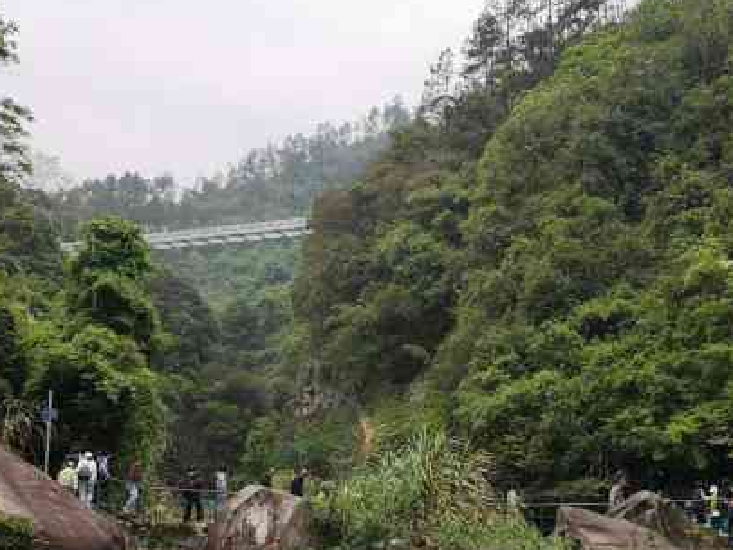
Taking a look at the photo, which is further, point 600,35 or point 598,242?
point 600,35

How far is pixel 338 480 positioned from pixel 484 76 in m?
44.7

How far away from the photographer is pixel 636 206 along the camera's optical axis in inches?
1424

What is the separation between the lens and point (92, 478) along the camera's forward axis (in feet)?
56.4

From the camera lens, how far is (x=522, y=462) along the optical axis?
25.5m

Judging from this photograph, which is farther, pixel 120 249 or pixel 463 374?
pixel 463 374

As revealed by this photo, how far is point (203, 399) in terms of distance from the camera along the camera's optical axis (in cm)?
4547

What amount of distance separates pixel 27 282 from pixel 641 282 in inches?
832

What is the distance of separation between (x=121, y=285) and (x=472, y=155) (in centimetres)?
2668

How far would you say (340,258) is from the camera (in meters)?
46.5

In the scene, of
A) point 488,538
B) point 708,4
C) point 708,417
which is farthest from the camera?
point 708,4

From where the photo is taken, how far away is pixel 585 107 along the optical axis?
128 feet

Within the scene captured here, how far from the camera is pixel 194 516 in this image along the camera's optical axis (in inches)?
840

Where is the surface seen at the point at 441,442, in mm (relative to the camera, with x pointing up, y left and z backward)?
(-2637, -1173, -15296)

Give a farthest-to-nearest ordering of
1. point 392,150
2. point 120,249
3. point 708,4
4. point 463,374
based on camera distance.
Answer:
1. point 392,150
2. point 708,4
3. point 463,374
4. point 120,249

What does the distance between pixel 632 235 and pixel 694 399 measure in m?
10.4

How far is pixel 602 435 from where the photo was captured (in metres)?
24.3

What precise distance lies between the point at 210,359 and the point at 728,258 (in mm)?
30787

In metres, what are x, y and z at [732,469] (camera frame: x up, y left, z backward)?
(-4.58, -8.55, -23.10)

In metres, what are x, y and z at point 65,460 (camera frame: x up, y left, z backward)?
(-4.22, 6.84, -21.76)

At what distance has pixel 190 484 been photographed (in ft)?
75.0

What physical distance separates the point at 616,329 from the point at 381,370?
14187 mm

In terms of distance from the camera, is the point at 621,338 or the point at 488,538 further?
the point at 621,338
